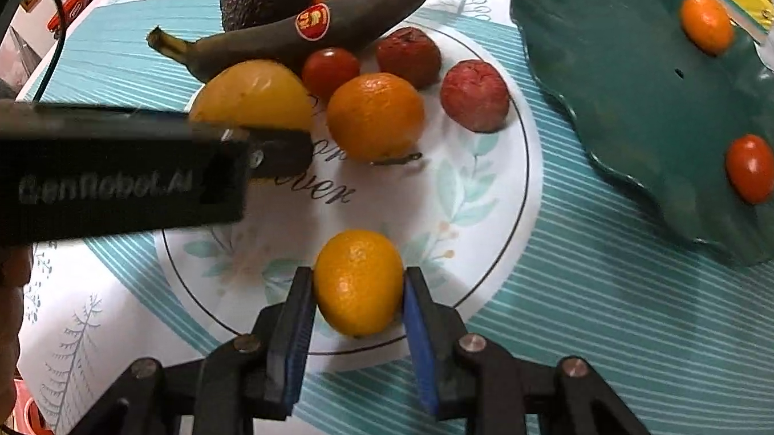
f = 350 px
1. the small orange kumquat how wide
0.029 meters
2. Give me the range from the camera to the green leaf-shaped dish.
0.139 meters
